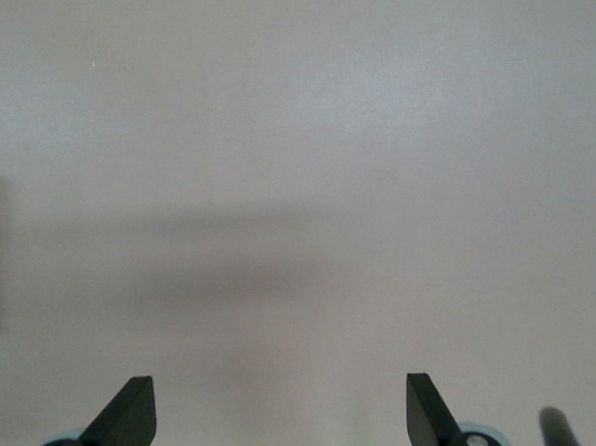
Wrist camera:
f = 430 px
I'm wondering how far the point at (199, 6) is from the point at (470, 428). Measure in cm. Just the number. 76
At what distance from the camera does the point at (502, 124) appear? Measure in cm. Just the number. 60
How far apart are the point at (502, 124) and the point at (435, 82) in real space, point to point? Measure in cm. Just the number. 11
